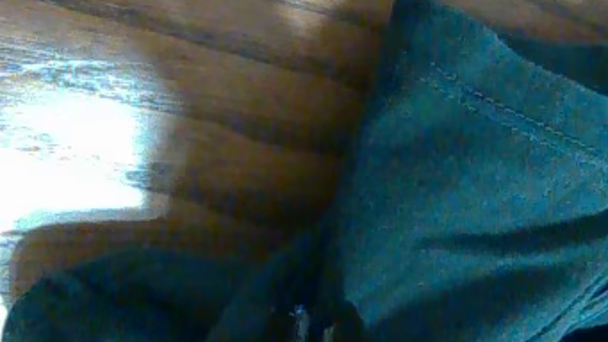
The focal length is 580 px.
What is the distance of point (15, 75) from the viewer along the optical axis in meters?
0.097

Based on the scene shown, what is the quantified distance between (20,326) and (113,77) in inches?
2.18

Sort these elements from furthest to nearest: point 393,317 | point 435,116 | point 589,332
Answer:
point 589,332 → point 393,317 → point 435,116

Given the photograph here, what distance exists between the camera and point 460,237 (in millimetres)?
145

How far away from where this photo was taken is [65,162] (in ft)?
0.355

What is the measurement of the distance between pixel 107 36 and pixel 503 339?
0.423 feet

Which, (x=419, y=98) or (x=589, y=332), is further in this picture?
(x=589, y=332)

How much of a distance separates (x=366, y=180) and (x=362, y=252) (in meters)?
0.018

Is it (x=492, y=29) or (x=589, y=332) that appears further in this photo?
(x=589, y=332)

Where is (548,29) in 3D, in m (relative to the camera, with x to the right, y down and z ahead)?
(0.059, -0.034, 0.138)

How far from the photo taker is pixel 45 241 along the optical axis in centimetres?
11.5

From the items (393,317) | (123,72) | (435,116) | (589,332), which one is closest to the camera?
(123,72)

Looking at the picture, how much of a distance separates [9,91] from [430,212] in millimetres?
91

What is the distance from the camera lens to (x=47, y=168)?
107mm

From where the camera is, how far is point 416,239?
13.9 cm

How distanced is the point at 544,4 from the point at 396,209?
6.0cm

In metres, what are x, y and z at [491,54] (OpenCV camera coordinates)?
(0.041, -0.025, 0.124)

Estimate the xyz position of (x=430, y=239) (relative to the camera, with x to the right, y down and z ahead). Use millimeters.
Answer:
(30, 16, 141)

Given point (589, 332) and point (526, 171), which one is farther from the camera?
point (589, 332)

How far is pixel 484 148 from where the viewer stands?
13.3 centimetres

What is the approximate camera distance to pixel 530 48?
13.5cm

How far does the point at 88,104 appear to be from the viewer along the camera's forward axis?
0.104 m
